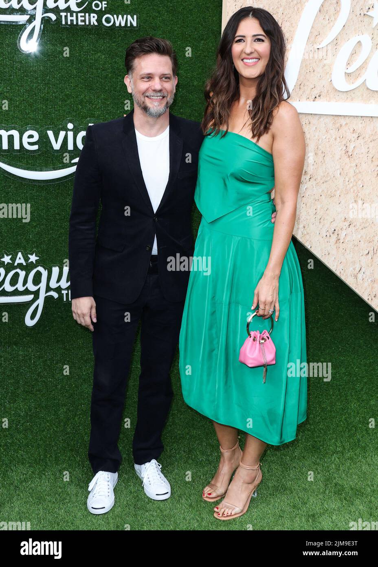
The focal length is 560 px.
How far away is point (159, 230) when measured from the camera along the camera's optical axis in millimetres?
2746

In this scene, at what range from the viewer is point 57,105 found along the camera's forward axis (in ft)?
10.7

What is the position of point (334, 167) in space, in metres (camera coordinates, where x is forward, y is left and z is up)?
(3.26, -0.84, 0.67)

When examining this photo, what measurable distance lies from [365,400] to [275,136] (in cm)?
212

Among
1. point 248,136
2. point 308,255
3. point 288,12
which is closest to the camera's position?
point 248,136

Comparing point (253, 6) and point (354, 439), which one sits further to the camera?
point (354, 439)

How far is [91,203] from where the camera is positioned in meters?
2.76

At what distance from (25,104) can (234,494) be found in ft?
8.08

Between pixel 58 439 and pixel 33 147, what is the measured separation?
5.84 ft

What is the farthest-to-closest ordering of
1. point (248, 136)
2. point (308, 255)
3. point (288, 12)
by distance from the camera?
point (308, 255) → point (288, 12) → point (248, 136)

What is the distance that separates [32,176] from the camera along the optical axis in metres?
3.28

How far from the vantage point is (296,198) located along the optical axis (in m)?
2.61

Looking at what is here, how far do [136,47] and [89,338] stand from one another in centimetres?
174

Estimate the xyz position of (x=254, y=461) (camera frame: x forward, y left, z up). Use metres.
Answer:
(2.98, -0.35, -0.94)

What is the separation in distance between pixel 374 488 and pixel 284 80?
2.37 meters

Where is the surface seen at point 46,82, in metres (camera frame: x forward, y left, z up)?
(3.24, 0.82, 1.15)

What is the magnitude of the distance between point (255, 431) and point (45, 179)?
6.06 feet

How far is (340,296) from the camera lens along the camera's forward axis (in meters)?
3.73

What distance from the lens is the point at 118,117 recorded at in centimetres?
335

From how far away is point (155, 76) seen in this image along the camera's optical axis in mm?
2623

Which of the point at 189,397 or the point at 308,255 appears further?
the point at 308,255

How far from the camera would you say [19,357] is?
11.4 ft

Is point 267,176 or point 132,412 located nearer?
point 267,176
